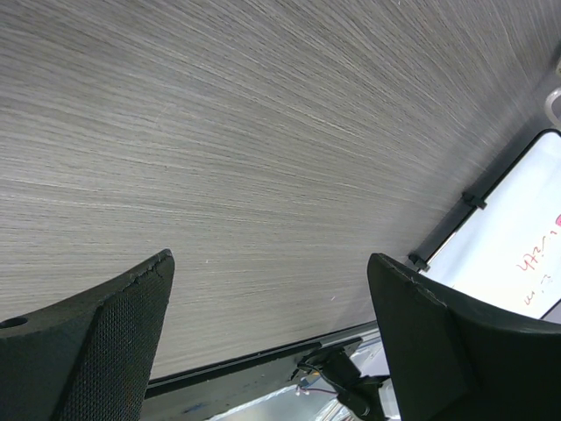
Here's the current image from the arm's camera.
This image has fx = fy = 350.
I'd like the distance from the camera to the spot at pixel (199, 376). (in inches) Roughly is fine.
Around 17 in.
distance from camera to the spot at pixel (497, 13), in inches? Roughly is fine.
The camera is 14 in from the spot at pixel (497, 13).
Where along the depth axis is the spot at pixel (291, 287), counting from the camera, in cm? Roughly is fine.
About 44 cm from the camera.
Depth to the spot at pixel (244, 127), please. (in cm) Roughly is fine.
It's 25 cm away.
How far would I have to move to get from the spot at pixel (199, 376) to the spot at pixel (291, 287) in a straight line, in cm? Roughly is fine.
Roughly 17 cm in a straight line.
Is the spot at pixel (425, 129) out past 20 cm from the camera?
yes
